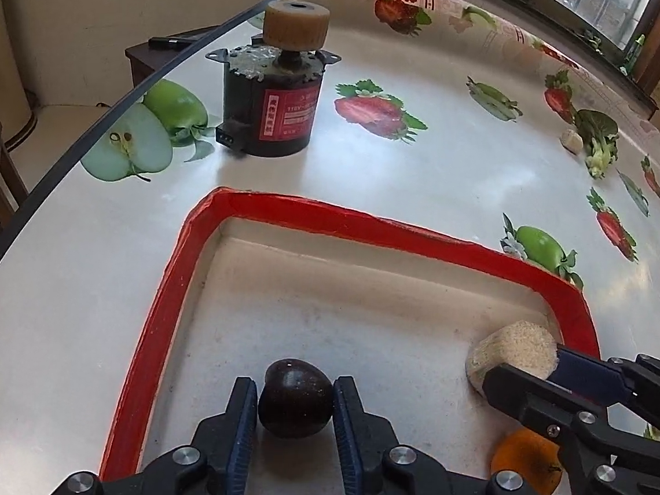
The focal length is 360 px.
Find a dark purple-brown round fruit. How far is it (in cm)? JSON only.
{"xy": [294, 402], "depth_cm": 11.3}
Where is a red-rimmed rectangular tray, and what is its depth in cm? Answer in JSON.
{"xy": [369, 222], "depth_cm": 15.1}
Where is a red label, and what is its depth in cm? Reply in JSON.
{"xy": [273, 109], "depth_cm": 17.6}
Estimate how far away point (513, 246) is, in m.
0.201
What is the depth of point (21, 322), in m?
0.120
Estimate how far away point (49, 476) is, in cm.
10.3
